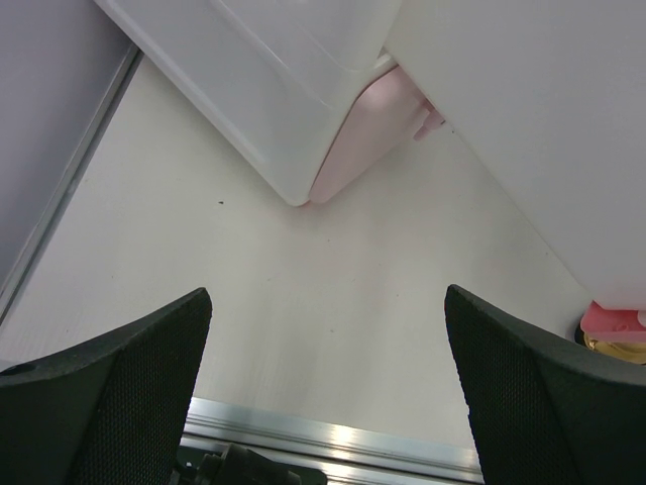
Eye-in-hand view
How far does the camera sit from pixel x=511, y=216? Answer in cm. roughly 63.6cm
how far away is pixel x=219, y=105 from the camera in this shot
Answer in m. roughly 0.416m
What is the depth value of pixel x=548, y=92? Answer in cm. roughly 21.4cm
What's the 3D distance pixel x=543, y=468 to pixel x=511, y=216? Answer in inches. roughly 24.5in
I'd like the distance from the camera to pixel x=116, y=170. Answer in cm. roughly 49.4cm
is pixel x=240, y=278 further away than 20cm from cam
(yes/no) yes
